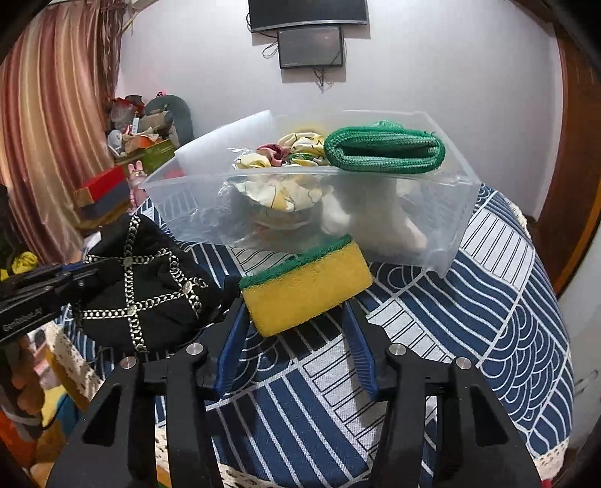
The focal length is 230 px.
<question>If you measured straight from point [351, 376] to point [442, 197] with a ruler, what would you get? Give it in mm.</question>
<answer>Going straight from point [351, 376] to point [442, 197] covers 106 millimetres.</answer>
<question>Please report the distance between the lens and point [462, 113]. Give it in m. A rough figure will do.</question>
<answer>Point [462, 113] has a depth from the camera of 1.05 metres.</answer>
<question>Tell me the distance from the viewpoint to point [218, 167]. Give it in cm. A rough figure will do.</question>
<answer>Point [218, 167] appears at a camera distance of 21 centimetres.</answer>
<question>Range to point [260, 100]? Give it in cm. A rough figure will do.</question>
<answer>From the lens, point [260, 100] is about 134 centimetres away.</answer>
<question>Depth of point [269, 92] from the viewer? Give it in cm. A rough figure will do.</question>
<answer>The distance between the lens and point [269, 92] is 129 centimetres.</answer>
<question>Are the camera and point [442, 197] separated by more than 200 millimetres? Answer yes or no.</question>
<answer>no</answer>
